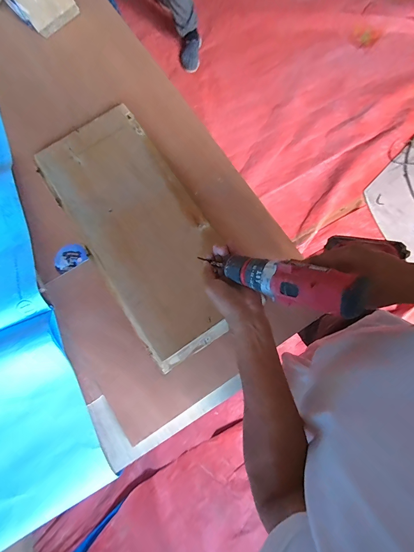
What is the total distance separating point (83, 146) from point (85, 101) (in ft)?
0.417

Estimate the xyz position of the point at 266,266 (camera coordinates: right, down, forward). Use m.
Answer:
(0.079, -0.013, 0.365)

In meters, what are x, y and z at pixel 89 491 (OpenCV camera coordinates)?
(-0.239, 0.437, 0.562)

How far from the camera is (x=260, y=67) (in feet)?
5.124

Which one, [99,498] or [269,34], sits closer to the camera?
[99,498]

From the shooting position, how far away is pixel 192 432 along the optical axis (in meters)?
1.263

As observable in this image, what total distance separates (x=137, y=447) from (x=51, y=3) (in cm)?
101.2

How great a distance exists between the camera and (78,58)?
2.199 ft

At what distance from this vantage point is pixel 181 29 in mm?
1422

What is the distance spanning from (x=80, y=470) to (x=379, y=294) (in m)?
0.637

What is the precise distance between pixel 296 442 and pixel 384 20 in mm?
2205

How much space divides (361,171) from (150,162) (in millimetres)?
1200

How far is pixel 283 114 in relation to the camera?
1574mm

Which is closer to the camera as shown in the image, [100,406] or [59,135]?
[100,406]

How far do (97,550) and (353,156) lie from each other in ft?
6.897

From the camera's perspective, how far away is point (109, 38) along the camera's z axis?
66.6cm

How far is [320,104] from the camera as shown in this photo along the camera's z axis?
1.569 meters

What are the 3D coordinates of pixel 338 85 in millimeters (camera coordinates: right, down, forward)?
(724, -1054, 1532)

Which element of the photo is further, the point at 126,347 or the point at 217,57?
the point at 217,57

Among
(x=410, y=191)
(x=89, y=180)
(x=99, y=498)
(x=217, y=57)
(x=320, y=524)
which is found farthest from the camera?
(x=217, y=57)

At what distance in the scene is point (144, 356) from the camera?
530mm

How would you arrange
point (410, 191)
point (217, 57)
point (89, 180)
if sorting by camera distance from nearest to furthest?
point (89, 180), point (410, 191), point (217, 57)

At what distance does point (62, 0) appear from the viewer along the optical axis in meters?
0.673
